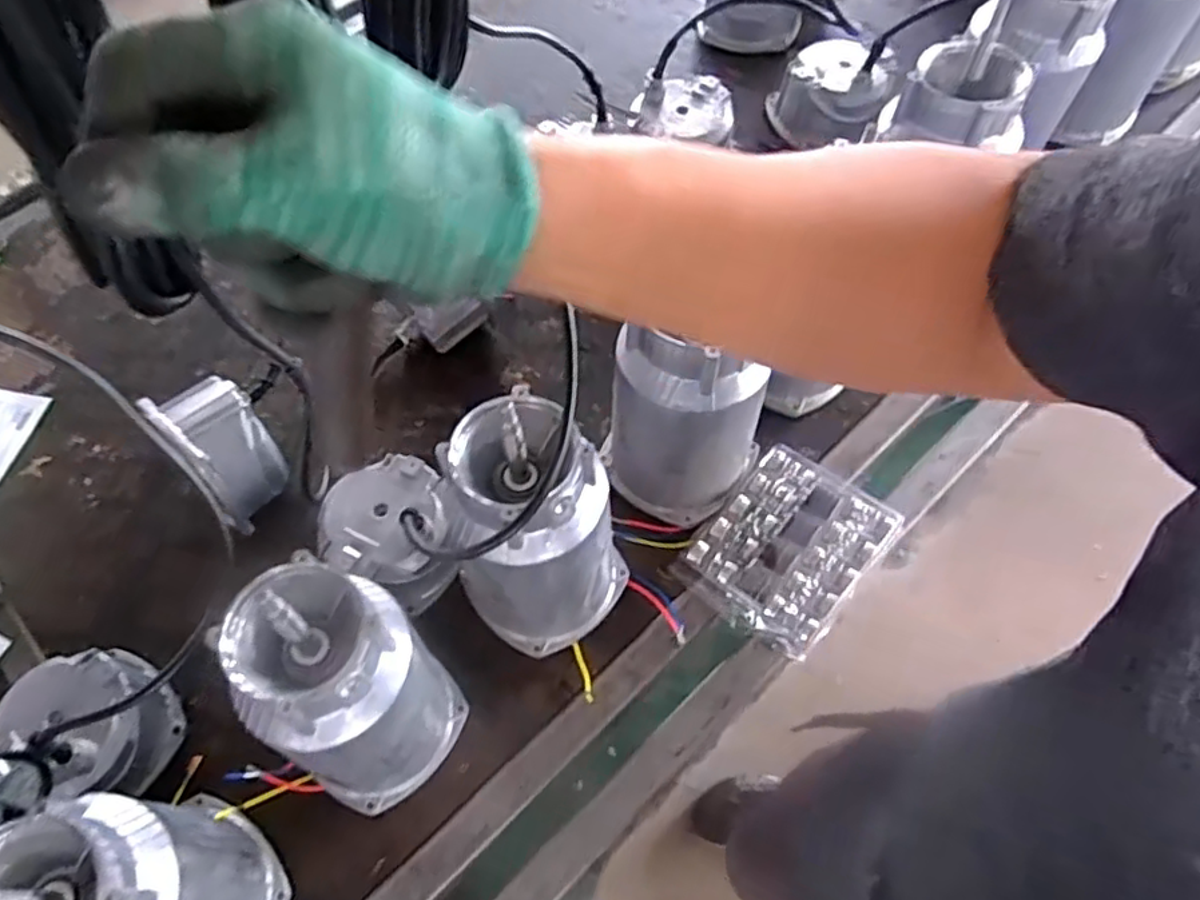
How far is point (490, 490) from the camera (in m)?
0.52
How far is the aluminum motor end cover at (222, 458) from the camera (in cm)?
68.0
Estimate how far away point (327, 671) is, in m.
0.48
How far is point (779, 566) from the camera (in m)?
0.65
